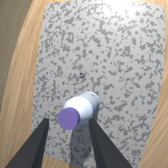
Prompt: Which is closer to the camera if you compare the bottle seen at (78, 110) and point (9, 118)?
Response: Closer: the bottle seen at (78, 110)

Prompt: The nut seen at (79, 74) — depth? A rough figure will do.
Response: The depth is 302 mm.

Prompt: does point (48, 24) sit further than 210 mm away from the lens
Response: Yes.

Prompt: Which of point (142, 106) or point (66, 146) is the shorter distance from the camera?
Response: point (142, 106)

Prompt: How much distance separates the camera from point (139, 115)? A rough figure will do.
Response: 275 mm.

